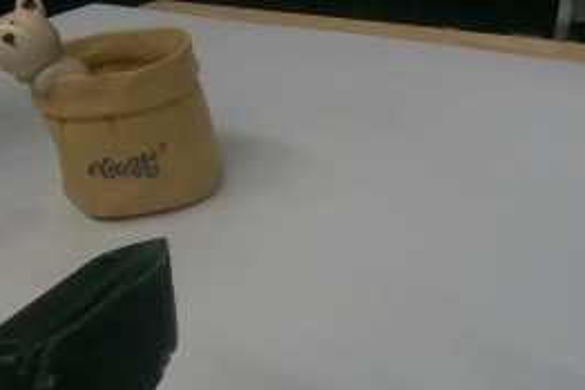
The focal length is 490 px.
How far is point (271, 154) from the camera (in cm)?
29.7
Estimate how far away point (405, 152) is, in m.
0.288
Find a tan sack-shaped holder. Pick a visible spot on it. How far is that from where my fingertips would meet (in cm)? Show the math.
Where the fingertips would meet: pixel (399, 259), depth: about 11.2 cm
Tan sack-shaped holder: pixel (126, 114), depth: about 22.0 cm
Forward = object depth - fingertip depth = 22.0 - 11.2 = 10.8 cm
Right of the fingertips: about -11.6 cm
Down from the fingertips: about -6.0 cm
Distance = sqrt(forward^2 + right^2 + down^2) = sqrt(10.8^2 + (-11.6)^2 + (-6.0)^2) = 16.9 cm
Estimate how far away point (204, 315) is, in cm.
20.2
